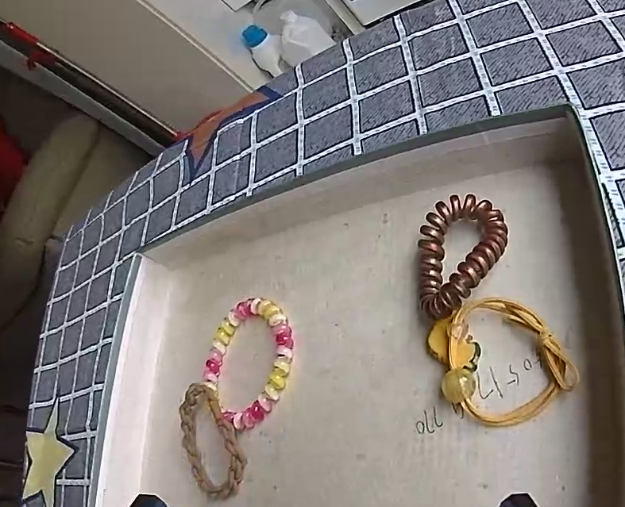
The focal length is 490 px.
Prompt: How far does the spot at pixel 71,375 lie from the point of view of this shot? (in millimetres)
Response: 402

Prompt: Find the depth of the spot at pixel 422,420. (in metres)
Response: 0.187

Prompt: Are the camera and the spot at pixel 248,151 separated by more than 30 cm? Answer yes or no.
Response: yes

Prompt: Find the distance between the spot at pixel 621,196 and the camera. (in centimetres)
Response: 18.3

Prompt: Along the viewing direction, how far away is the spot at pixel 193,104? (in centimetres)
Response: 117.4

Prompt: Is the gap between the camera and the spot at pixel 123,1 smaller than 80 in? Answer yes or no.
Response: yes

